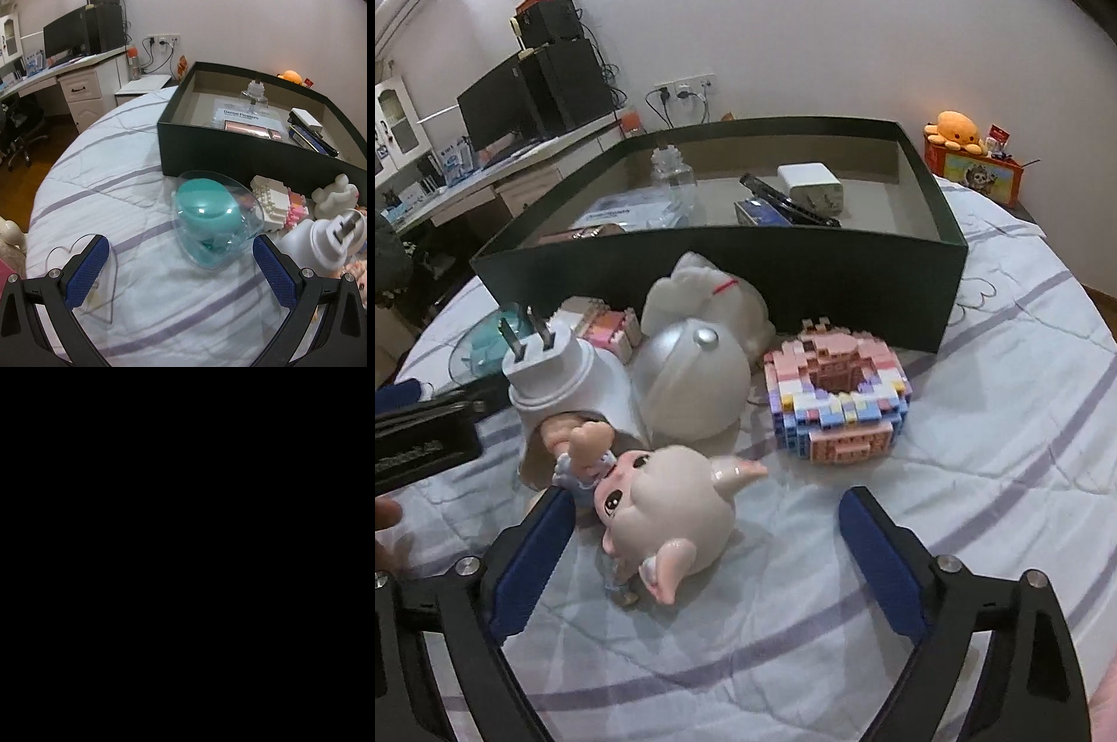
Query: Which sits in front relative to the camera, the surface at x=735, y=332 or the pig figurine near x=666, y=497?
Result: Closer: the pig figurine near x=666, y=497
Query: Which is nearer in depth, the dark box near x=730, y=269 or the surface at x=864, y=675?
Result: The surface at x=864, y=675 sits closer.
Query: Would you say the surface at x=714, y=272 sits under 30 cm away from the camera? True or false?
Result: true
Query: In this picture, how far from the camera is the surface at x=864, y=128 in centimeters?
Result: Roughly 26.0 cm.
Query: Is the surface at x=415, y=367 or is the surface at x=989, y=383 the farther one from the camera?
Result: I think the surface at x=415, y=367.
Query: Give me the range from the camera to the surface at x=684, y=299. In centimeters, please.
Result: It's roughly 13.1 cm from the lens.
